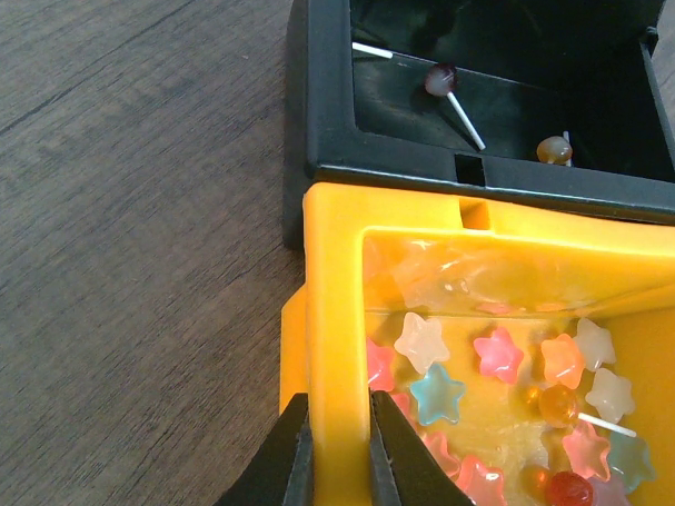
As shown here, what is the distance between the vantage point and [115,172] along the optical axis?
5.84 inches

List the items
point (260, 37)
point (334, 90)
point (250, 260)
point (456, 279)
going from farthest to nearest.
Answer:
point (260, 37), point (250, 260), point (456, 279), point (334, 90)

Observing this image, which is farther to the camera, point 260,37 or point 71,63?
point 260,37

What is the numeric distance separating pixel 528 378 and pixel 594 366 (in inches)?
1.28

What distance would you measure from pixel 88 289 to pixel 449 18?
177 millimetres

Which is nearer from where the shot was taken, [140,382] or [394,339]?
[140,382]

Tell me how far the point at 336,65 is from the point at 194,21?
11.3 centimetres

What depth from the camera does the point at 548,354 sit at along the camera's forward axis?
17.5 cm

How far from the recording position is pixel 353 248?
0.081 meters

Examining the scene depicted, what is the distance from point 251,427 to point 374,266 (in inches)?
2.81

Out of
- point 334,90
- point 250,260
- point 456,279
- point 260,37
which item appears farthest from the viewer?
point 260,37

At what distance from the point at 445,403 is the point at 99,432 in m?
0.111

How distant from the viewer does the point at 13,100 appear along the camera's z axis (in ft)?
0.476

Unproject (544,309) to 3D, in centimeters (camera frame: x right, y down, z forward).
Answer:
(8.0, 2.2, 16.7)

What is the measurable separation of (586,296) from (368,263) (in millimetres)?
92

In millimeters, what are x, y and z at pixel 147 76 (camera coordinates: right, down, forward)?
(-71, -66, 163)

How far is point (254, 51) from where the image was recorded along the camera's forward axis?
18.1 cm

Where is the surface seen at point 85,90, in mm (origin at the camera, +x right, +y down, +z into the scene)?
(-89, -57, 154)

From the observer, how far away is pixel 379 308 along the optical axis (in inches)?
6.01

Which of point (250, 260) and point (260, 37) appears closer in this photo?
point (250, 260)

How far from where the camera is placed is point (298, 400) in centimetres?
8.6

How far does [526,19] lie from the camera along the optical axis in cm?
18.8

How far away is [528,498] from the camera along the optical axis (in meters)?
0.156
